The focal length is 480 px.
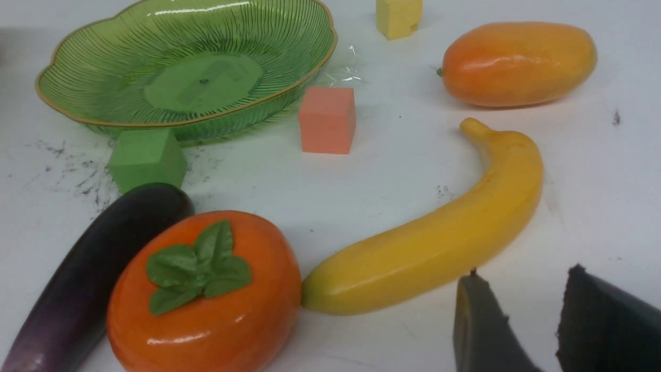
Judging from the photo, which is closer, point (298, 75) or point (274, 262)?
point (274, 262)

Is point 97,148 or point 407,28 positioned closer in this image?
point 97,148

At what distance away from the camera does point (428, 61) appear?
17.83 inches

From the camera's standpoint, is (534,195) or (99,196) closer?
(534,195)

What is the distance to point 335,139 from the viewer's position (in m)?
0.351

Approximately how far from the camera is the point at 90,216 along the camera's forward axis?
0.331 metres

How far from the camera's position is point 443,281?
0.254m

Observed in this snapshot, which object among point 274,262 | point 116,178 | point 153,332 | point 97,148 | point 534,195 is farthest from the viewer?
point 97,148

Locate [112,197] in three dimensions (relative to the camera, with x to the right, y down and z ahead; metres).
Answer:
(-0.154, 0.008, 0.343)

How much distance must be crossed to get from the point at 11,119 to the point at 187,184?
0.208 m

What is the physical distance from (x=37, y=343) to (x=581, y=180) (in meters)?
0.324

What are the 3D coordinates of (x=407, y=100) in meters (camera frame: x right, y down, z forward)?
(0.065, -0.072, 0.407)

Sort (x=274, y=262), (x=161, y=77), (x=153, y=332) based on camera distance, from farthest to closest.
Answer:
(x=161, y=77)
(x=274, y=262)
(x=153, y=332)

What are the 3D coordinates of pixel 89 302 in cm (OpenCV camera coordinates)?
(-11.8, 5.7, 23.8)

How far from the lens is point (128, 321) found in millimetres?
197

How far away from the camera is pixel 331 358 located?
0.783 feet

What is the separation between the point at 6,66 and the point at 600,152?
572mm

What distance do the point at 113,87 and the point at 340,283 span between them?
315 millimetres

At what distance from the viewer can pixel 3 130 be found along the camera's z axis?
42.1cm

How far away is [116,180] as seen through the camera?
1.053ft

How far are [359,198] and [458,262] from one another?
3.62 inches

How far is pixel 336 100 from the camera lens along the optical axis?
34.9 cm

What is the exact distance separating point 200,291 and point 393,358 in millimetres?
101
